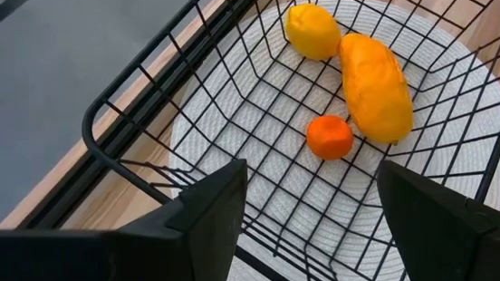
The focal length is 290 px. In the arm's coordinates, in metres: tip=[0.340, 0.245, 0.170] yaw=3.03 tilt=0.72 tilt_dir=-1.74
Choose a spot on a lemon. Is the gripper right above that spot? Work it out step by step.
Lemon: pixel (312, 31)
Where the gripper would land: (293, 212)
Error right in the picture ~ 0.017 m
Error up in the picture ~ 0.174 m
Picture right, in the arm's axes = (cos(yaw), sin(yaw)) = (cos(3.03), sin(3.03)) = (-0.994, 0.111)
Picture up, in the arm's axes = (-sin(yaw), cos(yaw)) = (-0.111, -0.994)
Move = error right * picture right + error up * picture up = 0.017 * (-0.994, 0.111) + 0.174 * (-0.111, -0.994) = (-0.036, -0.171) m
Goal = tip + move = (0.340, 0.245) + (-0.036, -0.171) = (0.304, 0.074) m
Distance to move = sqrt((-0.036)**2 + (-0.171)**2) = 0.175 m
Lined up (within 0.02 m)? 0.175 >= 0.02, so no
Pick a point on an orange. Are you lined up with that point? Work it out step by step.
Orange: pixel (330, 137)
Where the gripper would land: (293, 212)
Error right in the picture ~ 0.030 m
Error up in the picture ~ 0.063 m
Picture right, in the arm's axes = (cos(yaw), sin(yaw)) = (cos(3.03), sin(3.03)) = (-0.994, 0.111)
Picture up, in the arm's axes = (-sin(yaw), cos(yaw)) = (-0.111, -0.994)
Move = error right * picture right + error up * picture up = 0.030 * (-0.994, 0.111) + 0.063 * (-0.111, -0.994) = (-0.037, -0.059) m
Goal = tip + move = (0.340, 0.245) + (-0.037, -0.059) = (0.303, 0.186) m
Distance to move = sqrt((-0.037)**2 + (-0.059)**2) = 0.070 m
Lined up (within 0.02 m)? 0.070 >= 0.02, so no
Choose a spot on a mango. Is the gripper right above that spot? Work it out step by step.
Mango: pixel (376, 84)
Where the gripper would land: (293, 212)
Error right in the picture ~ 0.071 m
Error up in the picture ~ 0.106 m
Picture right, in the arm's axes = (cos(yaw), sin(yaw)) = (cos(3.03), sin(3.03)) = (-0.994, 0.111)
Picture up, in the arm's axes = (-sin(yaw), cos(yaw)) = (-0.111, -0.994)
Move = error right * picture right + error up * picture up = 0.071 * (-0.994, 0.111) + 0.106 * (-0.111, -0.994) = (-0.082, -0.097) m
Goal = tip + move = (0.340, 0.245) + (-0.082, -0.097) = (0.258, 0.148) m
Distance to move = sqrt((-0.082)**2 + (-0.097)**2) = 0.127 m
Lined up (within 0.02 m)? 0.127 >= 0.02, so no
